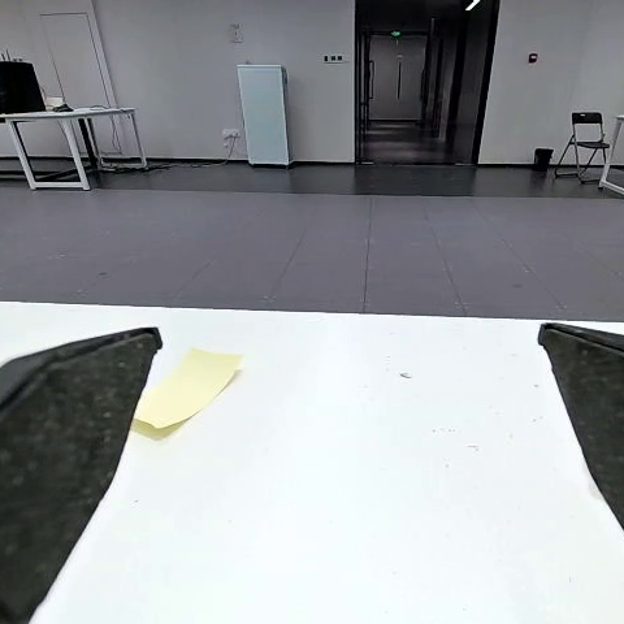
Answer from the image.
camera-to-yellow note near [187, 388] distance ... 0.296 metres
the yellow note near [187, 388] length estimate ... 0.081 metres
